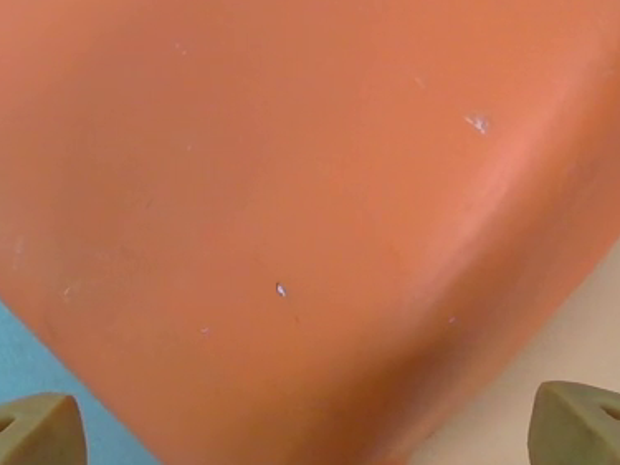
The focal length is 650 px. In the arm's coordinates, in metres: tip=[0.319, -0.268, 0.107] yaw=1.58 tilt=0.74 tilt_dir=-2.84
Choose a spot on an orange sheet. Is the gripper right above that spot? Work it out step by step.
Orange sheet: at (281, 88)
Where the gripper would land: (323, 405)
Gap right in the image ~ -0.007 m
Gap up in the image ~ 0.056 m
Image right, in the arm's axes = (cos(yaw), sin(yaw)) = (cos(1.58), sin(1.58)) = (-0.009, 1.000)
Image up, in the arm's axes = (-sin(yaw), cos(yaw)) = (-1.000, -0.009)
Move = gap right * image right + gap up * image up = -0.007 * (-0.009, 1.000) + 0.056 * (-1.000, -0.009) = (-0.056, -0.008) m
New position = tip + move = (0.319, -0.268) + (-0.056, -0.008) = (0.263, -0.276) m
Distance to move = sqrt((-0.056)**2 + (-0.008)**2) = 0.057 m
Lined up (within 0.02 m)? 0.057 >= 0.02, so no
